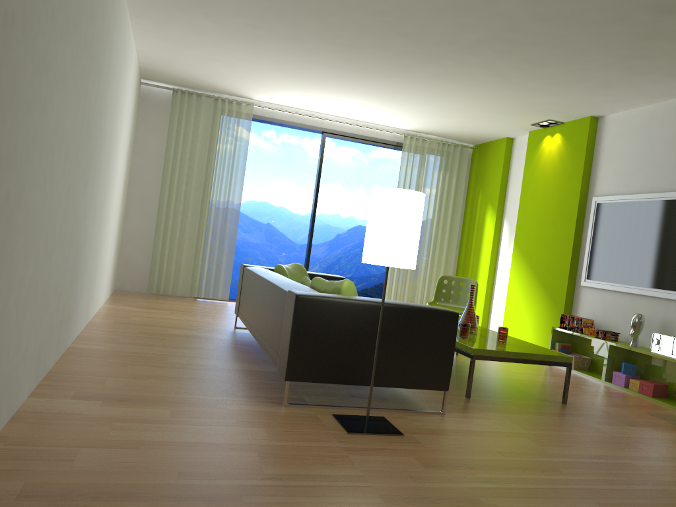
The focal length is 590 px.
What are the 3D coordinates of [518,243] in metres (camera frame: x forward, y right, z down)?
(7.18, 2.21, -0.12)

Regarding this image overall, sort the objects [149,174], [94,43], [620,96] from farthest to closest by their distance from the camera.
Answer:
1. [149,174]
2. [620,96]
3. [94,43]

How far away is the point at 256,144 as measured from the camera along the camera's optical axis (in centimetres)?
1386

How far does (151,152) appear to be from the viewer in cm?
736

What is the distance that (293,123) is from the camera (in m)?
7.83

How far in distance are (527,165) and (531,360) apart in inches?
146

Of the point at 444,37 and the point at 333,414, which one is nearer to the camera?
the point at 333,414

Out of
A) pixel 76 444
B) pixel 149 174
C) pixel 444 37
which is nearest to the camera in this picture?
pixel 76 444

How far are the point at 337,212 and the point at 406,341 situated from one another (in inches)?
435

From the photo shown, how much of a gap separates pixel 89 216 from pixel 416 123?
185 inches

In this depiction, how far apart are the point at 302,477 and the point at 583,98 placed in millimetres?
4810

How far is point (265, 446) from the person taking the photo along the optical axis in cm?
257

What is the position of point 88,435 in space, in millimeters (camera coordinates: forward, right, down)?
(2433, -1036, 756)

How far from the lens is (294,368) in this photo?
3.22 meters

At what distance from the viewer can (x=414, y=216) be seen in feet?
9.73

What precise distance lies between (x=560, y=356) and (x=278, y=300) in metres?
2.08

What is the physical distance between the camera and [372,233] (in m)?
2.98

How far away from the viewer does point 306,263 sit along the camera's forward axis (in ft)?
26.3

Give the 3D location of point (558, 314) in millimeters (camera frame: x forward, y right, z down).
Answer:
(6297, 2375, 657)

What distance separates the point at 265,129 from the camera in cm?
1391

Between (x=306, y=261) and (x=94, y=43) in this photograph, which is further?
(x=306, y=261)

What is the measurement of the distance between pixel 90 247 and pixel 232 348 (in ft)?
4.35
